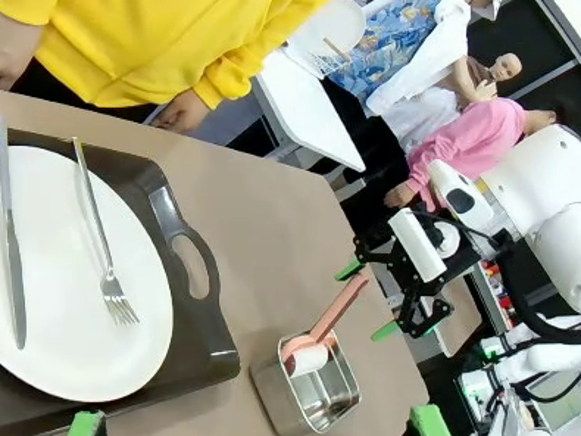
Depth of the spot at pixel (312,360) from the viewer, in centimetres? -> 68.5 cm
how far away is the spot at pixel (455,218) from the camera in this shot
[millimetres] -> 554 mm
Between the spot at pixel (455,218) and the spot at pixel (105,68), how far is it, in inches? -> 18.9 in
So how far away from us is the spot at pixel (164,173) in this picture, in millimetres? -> 702 mm
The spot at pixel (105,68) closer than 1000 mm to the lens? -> Yes
